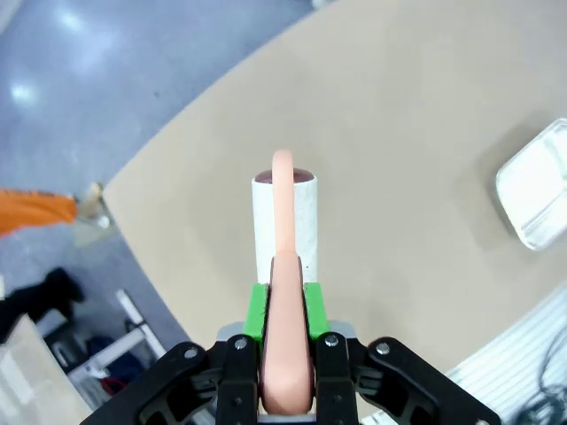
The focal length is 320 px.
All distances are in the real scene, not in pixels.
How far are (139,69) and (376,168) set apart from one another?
1526 millimetres

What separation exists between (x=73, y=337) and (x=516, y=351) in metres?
2.283

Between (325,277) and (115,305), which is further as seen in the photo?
(115,305)

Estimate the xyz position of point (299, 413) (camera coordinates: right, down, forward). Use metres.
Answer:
(0.005, 0.065, 0.093)

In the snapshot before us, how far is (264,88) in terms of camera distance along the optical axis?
45.4 centimetres

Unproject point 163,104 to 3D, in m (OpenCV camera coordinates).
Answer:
(-0.585, -0.552, 1.443)

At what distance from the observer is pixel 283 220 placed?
16.9 cm

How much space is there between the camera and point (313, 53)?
1.431ft

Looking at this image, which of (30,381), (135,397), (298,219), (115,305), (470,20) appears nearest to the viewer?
(135,397)

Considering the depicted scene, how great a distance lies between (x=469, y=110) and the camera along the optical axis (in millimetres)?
399

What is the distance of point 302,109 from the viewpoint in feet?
1.465

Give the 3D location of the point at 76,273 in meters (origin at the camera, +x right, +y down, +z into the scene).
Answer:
(-1.240, 0.336, 1.644)

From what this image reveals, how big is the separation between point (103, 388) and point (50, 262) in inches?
34.57

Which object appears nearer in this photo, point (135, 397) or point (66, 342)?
point (135, 397)

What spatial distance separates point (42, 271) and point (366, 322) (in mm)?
2156

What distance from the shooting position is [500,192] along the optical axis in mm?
352

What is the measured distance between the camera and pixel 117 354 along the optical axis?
1263 millimetres

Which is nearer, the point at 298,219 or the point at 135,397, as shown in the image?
the point at 135,397

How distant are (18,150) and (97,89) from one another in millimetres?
865

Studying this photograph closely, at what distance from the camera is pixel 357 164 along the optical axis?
0.438 m

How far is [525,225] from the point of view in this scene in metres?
0.389

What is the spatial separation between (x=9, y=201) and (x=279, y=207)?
124.6 cm

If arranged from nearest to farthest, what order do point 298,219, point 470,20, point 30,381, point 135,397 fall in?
1. point 135,397
2. point 298,219
3. point 470,20
4. point 30,381
